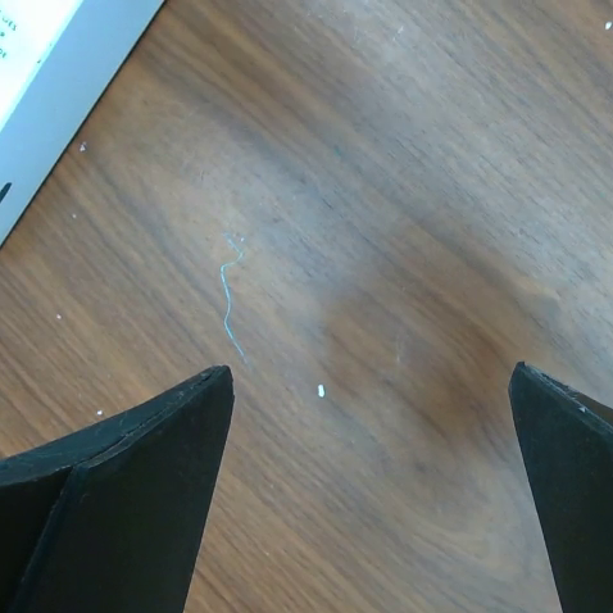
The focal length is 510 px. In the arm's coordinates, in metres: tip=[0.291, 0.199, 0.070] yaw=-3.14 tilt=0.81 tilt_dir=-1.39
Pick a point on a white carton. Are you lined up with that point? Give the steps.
White carton: pixel (35, 60)
Where the gripper would land, going straight down: (396, 347)
Error right in the image ≈ -0.131 m
Error up in the image ≈ 0.108 m
Image right, in the arm's axes = (cos(yaw), sin(yaw)) = (cos(-3.14), sin(-3.14)) = (-1.000, -0.002)
Image up, in the arm's axes = (-sin(yaw), cos(yaw)) = (0.002, -1.000)
Move = error right · image right + error up · image up = -0.131 · (-1.000, -0.002) + 0.108 · (0.002, -1.000) = (0.131, -0.108) m
Goal = tip + move = (0.291, 0.199) + (0.131, -0.108) = (0.422, 0.091) m
Length of the move = √(0.131² + (-0.108)²) = 0.170 m
Lined up (within 0.02 m)? 0.170 ≥ 0.02, so no
